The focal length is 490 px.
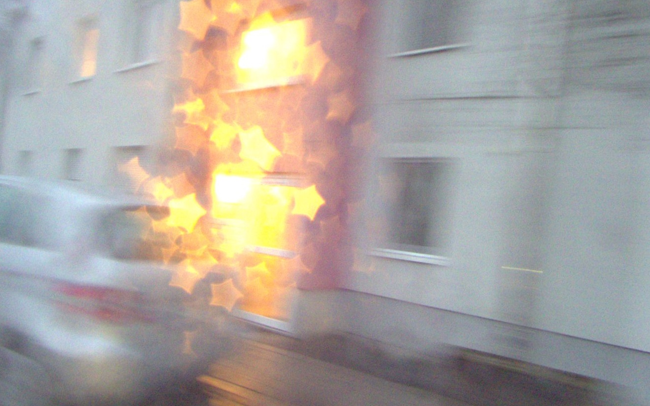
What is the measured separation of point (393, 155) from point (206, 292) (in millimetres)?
4162

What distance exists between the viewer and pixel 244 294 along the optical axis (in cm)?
393

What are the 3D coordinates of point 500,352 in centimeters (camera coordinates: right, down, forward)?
(206, 170, 573)

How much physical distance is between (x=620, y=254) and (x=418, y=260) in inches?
91.5

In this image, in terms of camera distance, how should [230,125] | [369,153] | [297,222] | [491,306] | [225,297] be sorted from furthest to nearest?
[230,125]
[369,153]
[297,222]
[491,306]
[225,297]

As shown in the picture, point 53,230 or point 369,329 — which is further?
point 369,329

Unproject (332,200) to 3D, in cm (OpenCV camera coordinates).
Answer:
(11, -3, 685)

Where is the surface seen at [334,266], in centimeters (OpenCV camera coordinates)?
(13, 87, 695)

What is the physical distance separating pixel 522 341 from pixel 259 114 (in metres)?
4.73

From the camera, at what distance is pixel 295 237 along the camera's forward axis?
6.86 m

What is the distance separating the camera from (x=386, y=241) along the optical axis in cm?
704

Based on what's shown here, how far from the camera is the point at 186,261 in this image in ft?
10.9

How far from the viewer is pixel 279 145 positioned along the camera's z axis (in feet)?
23.6

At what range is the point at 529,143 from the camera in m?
5.85

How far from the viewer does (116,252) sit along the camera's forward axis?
294 cm

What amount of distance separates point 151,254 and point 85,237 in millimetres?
400

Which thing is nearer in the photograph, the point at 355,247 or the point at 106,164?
the point at 355,247

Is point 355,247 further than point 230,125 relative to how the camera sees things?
No

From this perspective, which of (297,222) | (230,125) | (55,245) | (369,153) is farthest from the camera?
(230,125)

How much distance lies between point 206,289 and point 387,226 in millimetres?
4040

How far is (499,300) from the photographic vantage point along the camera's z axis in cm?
583

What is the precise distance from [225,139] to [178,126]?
794mm

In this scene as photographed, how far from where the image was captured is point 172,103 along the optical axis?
25.9ft
